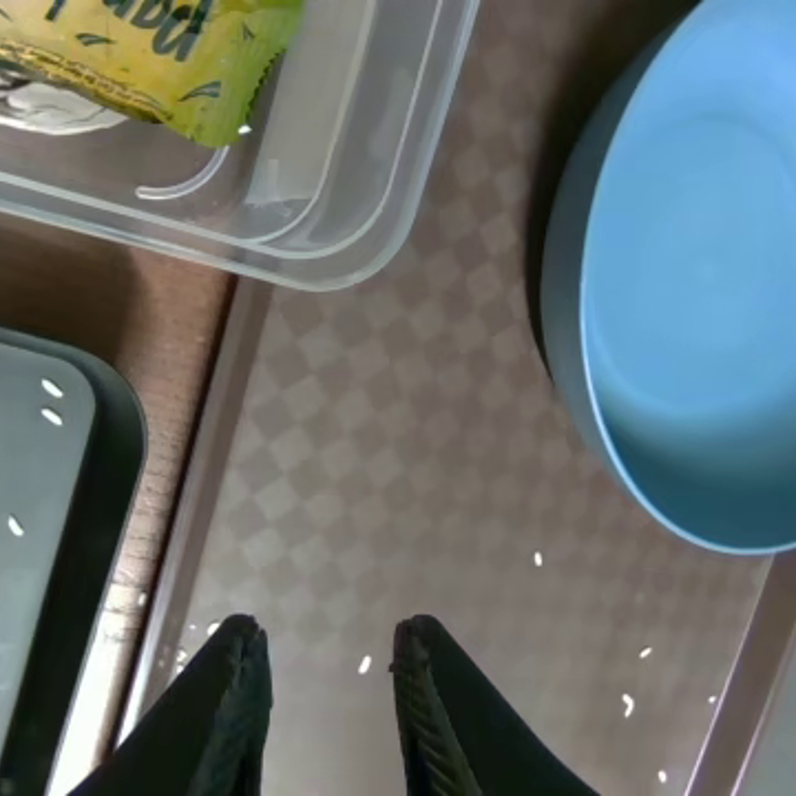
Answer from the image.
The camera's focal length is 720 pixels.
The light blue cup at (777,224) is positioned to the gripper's right.
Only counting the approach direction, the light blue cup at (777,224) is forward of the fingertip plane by 0.223 m.
